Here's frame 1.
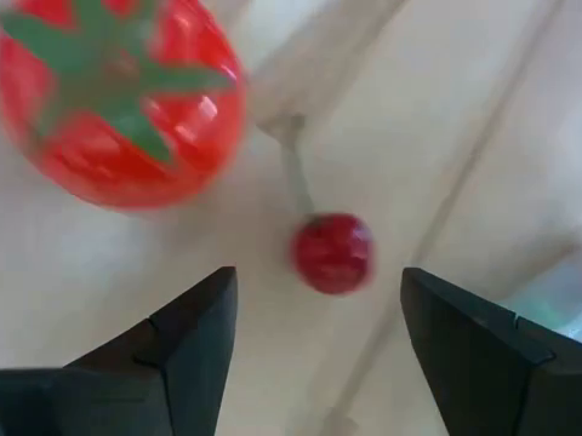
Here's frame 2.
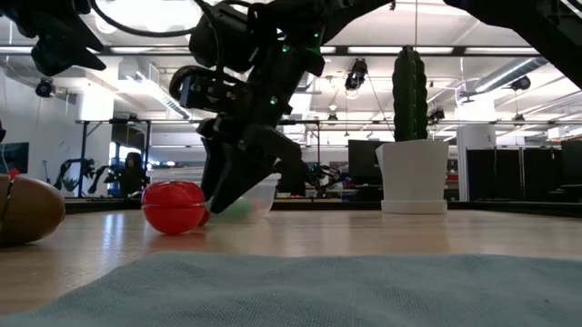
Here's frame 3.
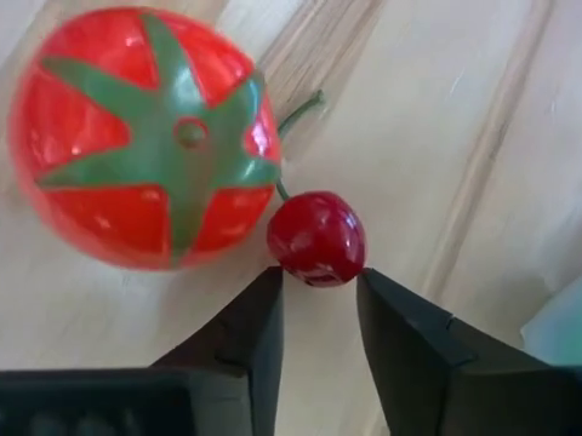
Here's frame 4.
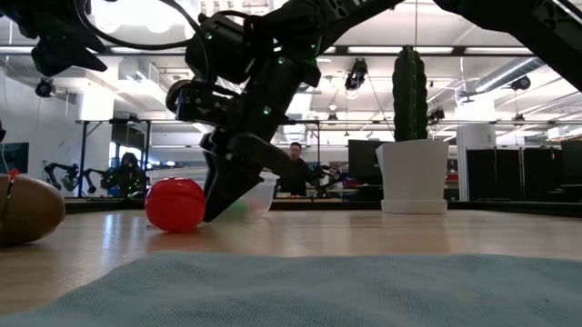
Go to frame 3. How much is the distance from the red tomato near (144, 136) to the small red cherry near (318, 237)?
Looks like 4.8 cm.
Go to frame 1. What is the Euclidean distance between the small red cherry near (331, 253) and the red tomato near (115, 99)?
7.8 cm or so.
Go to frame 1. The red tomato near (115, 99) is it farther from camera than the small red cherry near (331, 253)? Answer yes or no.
no
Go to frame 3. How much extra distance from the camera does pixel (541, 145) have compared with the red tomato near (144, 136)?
6.3 cm behind.
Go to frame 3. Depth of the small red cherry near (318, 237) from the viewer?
Roughly 10.2 cm from the viewpoint.
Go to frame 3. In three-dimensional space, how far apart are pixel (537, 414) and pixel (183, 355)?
That's roughly 4.7 cm.
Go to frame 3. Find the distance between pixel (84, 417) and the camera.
Looks like 3.6 cm.
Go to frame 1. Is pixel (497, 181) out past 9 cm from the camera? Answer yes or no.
yes
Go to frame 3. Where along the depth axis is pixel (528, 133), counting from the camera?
Roughly 13.9 cm from the viewpoint.
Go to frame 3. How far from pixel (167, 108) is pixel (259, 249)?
Close to 5.3 cm.
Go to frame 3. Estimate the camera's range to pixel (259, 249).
11.9 cm, roughly.
